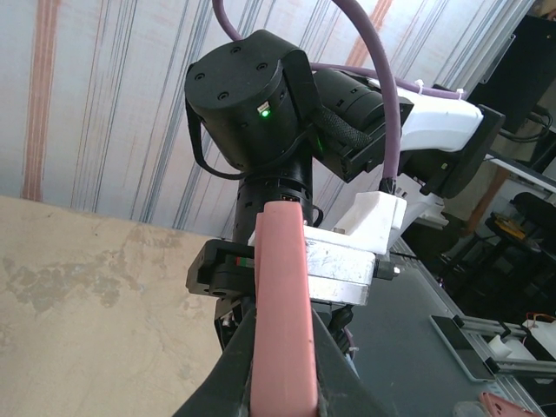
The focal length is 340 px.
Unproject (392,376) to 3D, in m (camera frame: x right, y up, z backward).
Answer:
(0.215, -0.311, -0.614)

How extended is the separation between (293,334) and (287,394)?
0.041ft

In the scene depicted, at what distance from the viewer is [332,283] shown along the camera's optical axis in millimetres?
139

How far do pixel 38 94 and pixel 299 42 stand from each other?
18.73 inches

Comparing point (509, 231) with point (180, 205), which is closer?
point (180, 205)

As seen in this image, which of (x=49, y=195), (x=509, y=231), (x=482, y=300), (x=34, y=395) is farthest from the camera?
(x=482, y=300)

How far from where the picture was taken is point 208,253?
0.19 metres

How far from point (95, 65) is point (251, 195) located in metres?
0.52

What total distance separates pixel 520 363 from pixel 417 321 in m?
0.26

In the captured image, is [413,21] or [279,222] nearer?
[279,222]

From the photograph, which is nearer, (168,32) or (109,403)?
(109,403)

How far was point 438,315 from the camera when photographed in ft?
2.81

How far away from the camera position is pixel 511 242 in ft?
7.20

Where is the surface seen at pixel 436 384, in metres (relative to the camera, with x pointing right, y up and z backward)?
(0.311, -0.342, -0.644)

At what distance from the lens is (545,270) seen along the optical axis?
2170 mm

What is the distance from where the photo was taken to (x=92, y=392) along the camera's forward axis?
399 mm

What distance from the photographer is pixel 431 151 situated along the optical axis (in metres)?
0.43

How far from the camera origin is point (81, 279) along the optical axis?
523 mm

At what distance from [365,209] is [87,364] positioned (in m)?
0.43

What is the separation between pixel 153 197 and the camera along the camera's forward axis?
2.432ft

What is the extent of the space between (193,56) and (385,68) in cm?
53.4

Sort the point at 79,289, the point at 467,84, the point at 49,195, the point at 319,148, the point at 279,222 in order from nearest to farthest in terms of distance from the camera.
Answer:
the point at 279,222 < the point at 319,148 < the point at 79,289 < the point at 49,195 < the point at 467,84

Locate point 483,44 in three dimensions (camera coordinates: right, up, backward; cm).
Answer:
(45.1, 34.9, -72.3)
